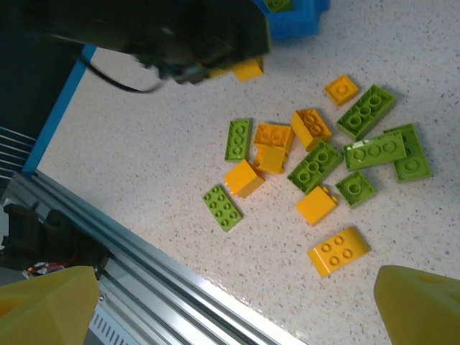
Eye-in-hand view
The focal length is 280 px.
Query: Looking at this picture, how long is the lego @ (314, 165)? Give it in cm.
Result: approx. 6.5 cm
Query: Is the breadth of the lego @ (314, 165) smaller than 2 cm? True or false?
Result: false
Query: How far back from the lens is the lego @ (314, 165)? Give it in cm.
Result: approx. 34.8 cm
